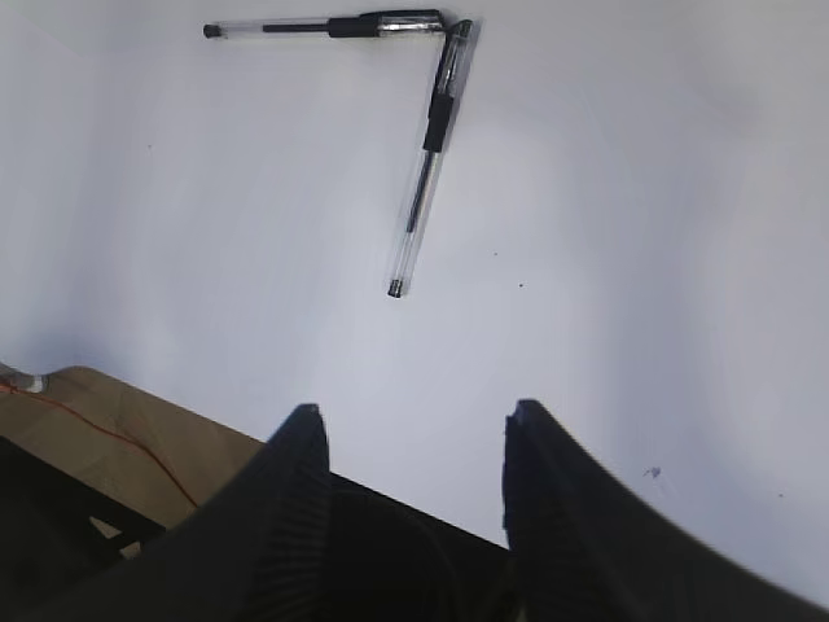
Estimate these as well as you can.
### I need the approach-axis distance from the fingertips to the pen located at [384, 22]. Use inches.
10.8

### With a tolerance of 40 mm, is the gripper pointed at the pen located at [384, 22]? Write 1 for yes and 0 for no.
0

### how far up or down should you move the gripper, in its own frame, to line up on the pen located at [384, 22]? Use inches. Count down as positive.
-2.4

